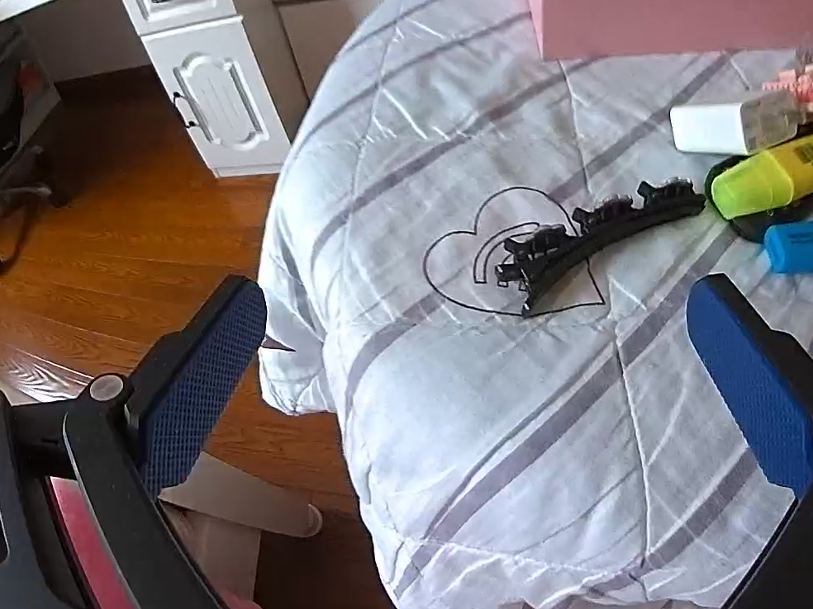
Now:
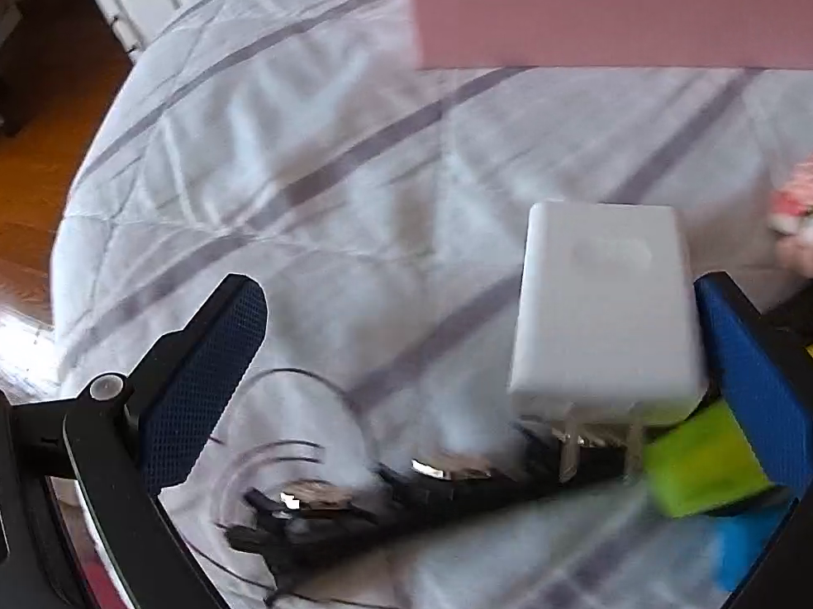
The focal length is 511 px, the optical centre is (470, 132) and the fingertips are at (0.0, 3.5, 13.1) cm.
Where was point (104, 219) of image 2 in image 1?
[350, 144]
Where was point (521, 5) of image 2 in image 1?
[601, 18]
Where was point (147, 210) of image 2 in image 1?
[387, 134]
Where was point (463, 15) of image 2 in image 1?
[570, 26]
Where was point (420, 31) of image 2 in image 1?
[542, 38]
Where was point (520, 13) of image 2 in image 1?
[600, 23]
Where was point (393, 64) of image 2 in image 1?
[527, 58]
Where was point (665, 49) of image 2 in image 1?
[681, 41]
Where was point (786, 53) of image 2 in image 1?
[755, 38]
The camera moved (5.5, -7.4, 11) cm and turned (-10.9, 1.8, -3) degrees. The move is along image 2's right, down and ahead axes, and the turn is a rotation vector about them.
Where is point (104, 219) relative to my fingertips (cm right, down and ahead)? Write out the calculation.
In image 1: (350, 144)
Lens distortion: too large to triangulate
Depth ≈ 13.6 cm
Right of the camera ≈ -12.2 cm
Down from the camera ≈ 2.9 cm
Offset = (right, down, depth) - fingertips = (-12.2, 2.9, 13.6) - (0.0, 3.5, 13.1) = (-12.2, -0.6, 0.5) cm
Between the fingers? no
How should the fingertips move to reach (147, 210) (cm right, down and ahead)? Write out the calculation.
In image 1: (387, 134)
Lens distortion: too large to triangulate
Depth ≈ 13.8 cm
Right of the camera ≈ -10.3 cm
Down from the camera ≈ 2.5 cm
Offset = (right, down, depth) - fingertips = (-10.3, 2.5, 13.8) - (0.0, 3.5, 13.1) = (-10.3, -1.0, 0.7) cm
Between the fingers? no
